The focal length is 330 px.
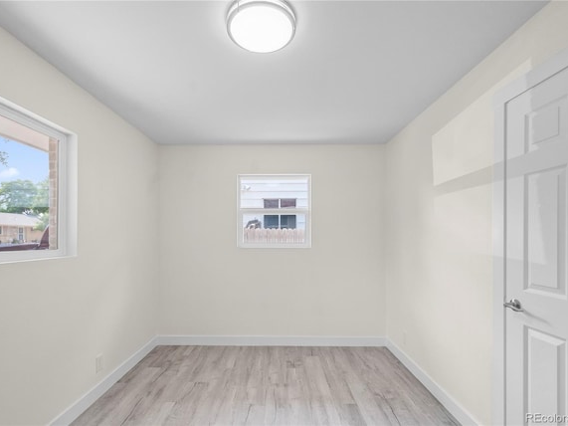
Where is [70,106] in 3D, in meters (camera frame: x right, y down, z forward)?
(-1.57, -0.78, 2.33)

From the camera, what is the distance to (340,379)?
3.14 m

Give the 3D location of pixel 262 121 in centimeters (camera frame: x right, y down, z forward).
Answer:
(-23, -92, 328)

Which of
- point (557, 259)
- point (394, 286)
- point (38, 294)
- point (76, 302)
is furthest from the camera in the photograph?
point (394, 286)

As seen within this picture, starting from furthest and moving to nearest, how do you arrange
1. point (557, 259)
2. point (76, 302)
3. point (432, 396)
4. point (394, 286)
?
point (394, 286), point (432, 396), point (76, 302), point (557, 259)

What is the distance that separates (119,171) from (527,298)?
10.8 ft

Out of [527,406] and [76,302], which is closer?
[527,406]

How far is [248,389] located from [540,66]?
3.08m

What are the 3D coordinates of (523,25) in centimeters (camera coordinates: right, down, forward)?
(130, -102, 182)

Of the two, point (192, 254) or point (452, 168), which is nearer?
point (452, 168)

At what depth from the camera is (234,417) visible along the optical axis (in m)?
2.46

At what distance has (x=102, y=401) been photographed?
262 centimetres

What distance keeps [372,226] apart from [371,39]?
2630 millimetres

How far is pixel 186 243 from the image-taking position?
4098mm

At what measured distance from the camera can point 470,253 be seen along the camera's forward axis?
2.34 metres

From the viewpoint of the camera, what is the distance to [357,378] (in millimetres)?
3165

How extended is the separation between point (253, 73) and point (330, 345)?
129 inches

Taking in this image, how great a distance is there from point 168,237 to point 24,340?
225cm

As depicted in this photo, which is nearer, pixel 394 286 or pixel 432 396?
pixel 432 396

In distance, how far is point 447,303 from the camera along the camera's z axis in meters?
2.67

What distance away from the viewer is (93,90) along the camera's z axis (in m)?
2.51

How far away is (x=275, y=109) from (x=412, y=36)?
1.34 meters

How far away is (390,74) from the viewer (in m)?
2.35
